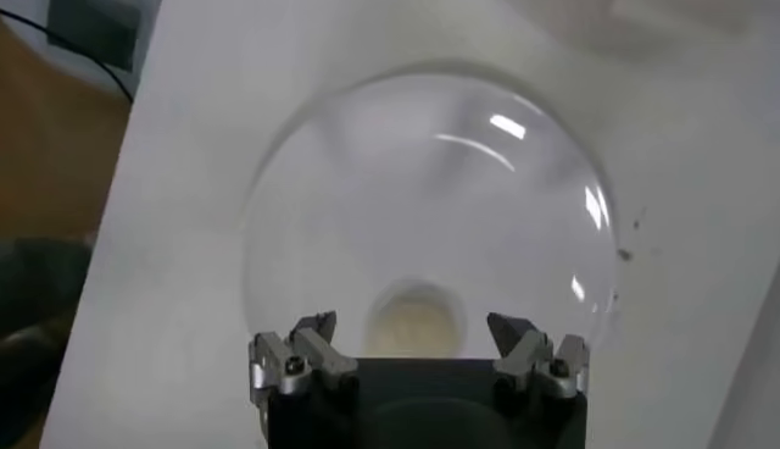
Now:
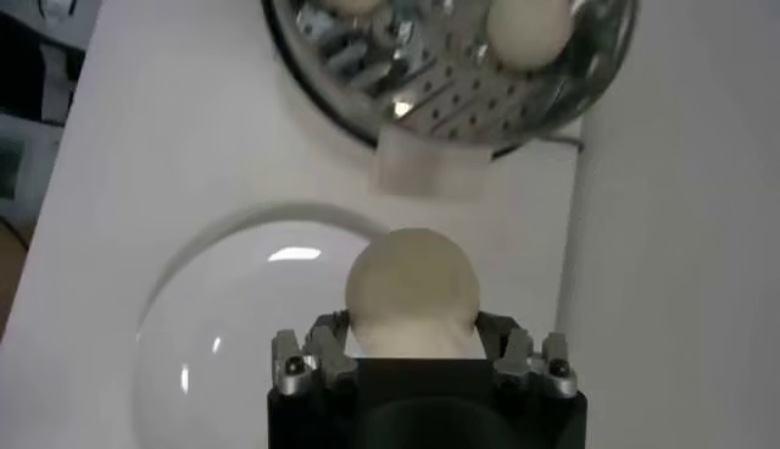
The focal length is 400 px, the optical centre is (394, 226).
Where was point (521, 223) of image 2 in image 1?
[718, 159]
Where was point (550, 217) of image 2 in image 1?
[762, 156]
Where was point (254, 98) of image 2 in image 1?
out of view
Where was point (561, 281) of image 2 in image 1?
[756, 243]
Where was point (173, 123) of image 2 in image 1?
out of view
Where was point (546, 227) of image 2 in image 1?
[753, 169]
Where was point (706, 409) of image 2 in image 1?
out of view
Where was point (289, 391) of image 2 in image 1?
on the gripper
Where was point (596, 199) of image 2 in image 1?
out of view
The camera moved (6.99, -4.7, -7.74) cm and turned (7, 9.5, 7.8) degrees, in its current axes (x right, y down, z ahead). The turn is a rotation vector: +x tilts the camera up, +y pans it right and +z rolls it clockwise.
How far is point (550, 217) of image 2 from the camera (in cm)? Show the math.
Same point in image 1: (762, 156)
Lens distortion: small
Corrected for the turn = (762, 156) rotated by (-7, -9.5, -7.8) degrees = (642, 173)
Parallax in x = 642 - 550 = 92 px
Pixels from centre = 642 - 394 = 248 px
Depth = (focal length * move right - pixels from centre * move ahead) / parallax = (400 * 6.99 - 248 * (-7.74)) / 92 = (2796 - (-1919.52)) / 92 = 4715.52 / 92 = 51.3 cm
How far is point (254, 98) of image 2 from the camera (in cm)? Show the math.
Same point in image 1: out of view, so can't triangulate
Depth: about 42.1 cm
